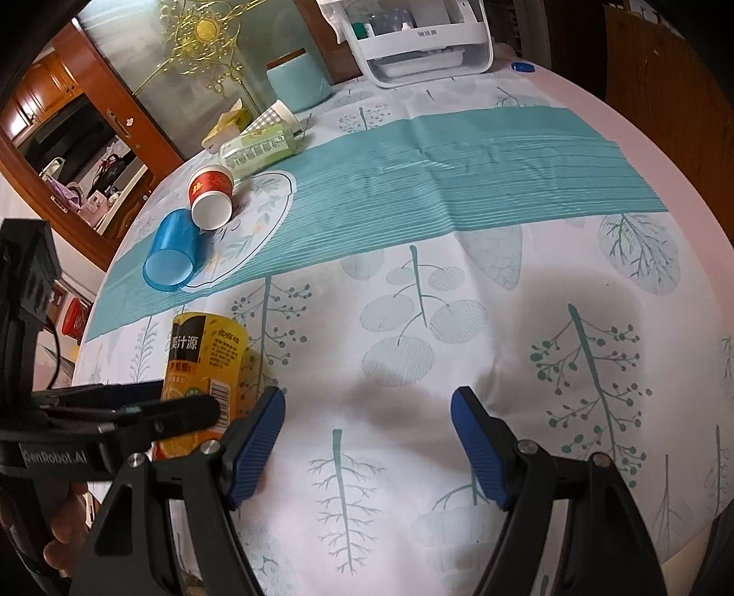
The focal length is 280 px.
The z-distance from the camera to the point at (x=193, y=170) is 52.8 cm.
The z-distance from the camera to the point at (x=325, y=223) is 24.7 cm.
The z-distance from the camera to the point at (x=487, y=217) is 19.6 cm.
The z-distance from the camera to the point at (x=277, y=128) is 30.5 cm.
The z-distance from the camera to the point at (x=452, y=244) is 19.4 cm.
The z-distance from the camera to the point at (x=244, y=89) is 50.7 cm.
